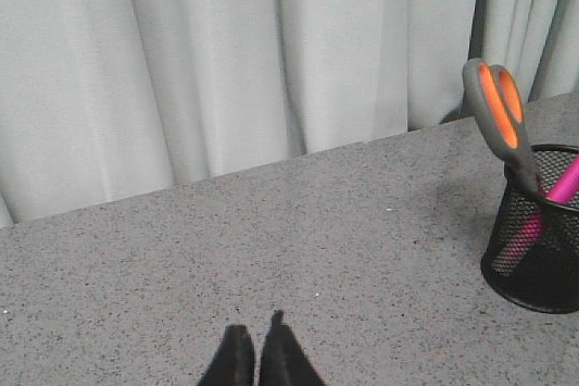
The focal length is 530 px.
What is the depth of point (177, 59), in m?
0.504
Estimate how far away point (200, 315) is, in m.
0.410
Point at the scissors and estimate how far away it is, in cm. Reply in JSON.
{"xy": [492, 94], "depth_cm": 35.7}
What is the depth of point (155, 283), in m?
0.440
